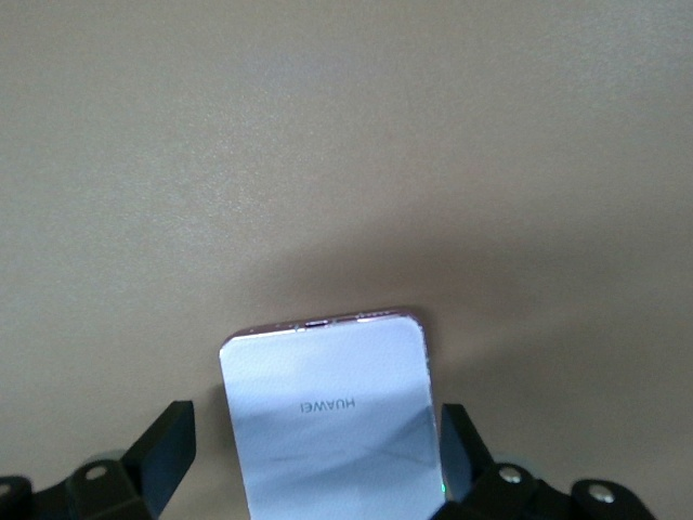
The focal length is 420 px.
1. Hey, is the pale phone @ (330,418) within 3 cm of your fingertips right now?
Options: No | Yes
Yes
